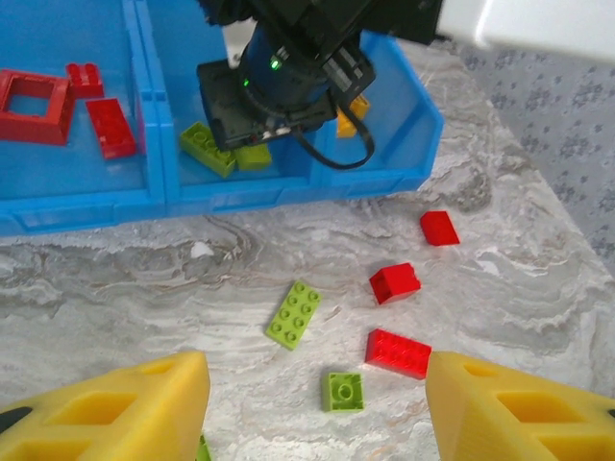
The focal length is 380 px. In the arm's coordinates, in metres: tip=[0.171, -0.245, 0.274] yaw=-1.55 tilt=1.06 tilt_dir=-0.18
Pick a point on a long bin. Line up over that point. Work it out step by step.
Long bin: pixel (289, 191)
Spot straight below the gripper: (205, 442)
Error right in the picture ~ 0.043 m
Error up in the picture ~ 0.220 m
Picture right, in the arm's axes = (cos(yaw), sin(yaw)) = (cos(-1.55), sin(-1.55)) = (0.021, -1.000)
Picture up, in the arm's axes = (-sin(yaw), cos(yaw)) = (1.000, 0.021)
Move = error right * picture right + error up * picture up = 0.043 * (0.021, -1.000) + 0.220 * (1.000, 0.021) = (0.221, -0.038) m
Target = tip + move = (0.171, -0.245) + (0.221, -0.038) = (0.392, -0.283) m
Length of the move = sqrt(0.221**2 + (-0.038)**2) = 0.224 m
Already lined up (within 0.02 m)? 0.224 >= 0.02, so no
